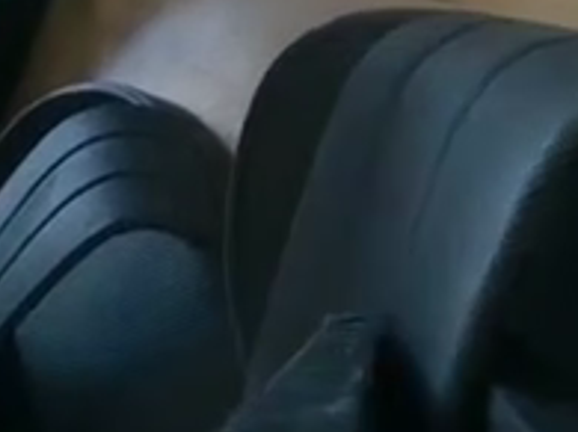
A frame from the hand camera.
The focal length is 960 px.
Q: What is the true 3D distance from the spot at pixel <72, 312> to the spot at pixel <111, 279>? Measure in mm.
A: 16
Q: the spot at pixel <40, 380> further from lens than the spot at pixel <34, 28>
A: no
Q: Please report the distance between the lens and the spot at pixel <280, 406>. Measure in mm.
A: 80
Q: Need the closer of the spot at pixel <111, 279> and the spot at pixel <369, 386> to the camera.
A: spot at pixel <369, 386>
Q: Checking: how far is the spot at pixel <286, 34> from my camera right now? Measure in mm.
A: 291
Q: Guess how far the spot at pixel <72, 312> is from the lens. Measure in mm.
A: 265
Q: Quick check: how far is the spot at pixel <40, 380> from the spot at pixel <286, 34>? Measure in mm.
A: 125
